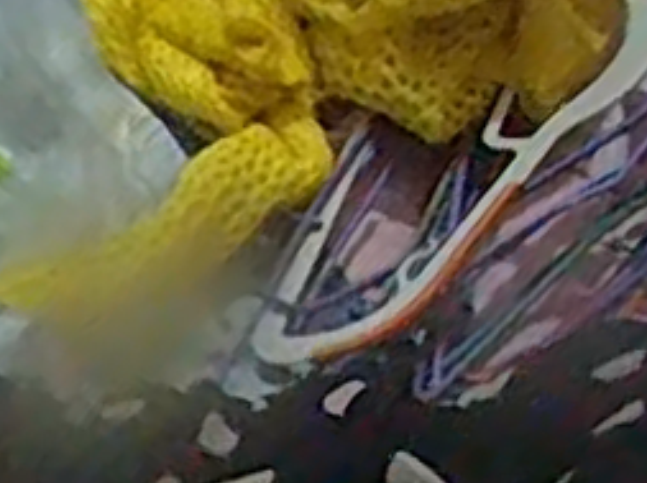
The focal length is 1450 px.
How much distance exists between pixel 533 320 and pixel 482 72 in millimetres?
120

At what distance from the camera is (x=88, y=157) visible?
2.163 ft

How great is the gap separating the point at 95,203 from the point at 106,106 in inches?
1.77

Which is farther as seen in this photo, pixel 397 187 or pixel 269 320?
pixel 397 187

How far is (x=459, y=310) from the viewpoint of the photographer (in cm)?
62.7

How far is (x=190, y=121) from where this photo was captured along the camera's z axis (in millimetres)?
676

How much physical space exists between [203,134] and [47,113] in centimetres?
7.3

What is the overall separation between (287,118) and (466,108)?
8.2cm

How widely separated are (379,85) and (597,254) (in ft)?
0.405

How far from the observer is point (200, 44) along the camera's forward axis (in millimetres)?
670

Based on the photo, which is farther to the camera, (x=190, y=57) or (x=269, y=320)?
(x=190, y=57)

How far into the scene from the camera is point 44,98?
0.679 metres

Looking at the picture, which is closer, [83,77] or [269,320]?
[269,320]

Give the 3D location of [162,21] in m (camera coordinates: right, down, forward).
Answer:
(-0.076, -0.104, 0.697)

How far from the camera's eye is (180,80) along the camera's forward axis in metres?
0.674

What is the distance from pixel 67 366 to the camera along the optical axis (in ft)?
1.877

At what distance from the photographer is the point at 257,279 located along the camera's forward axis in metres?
0.619

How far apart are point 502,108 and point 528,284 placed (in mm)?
82

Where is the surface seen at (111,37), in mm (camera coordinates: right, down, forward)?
(-99, -96, 693)

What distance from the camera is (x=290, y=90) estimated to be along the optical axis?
2.187 ft

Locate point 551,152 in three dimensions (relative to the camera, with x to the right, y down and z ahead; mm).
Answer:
(100, -40, 636)
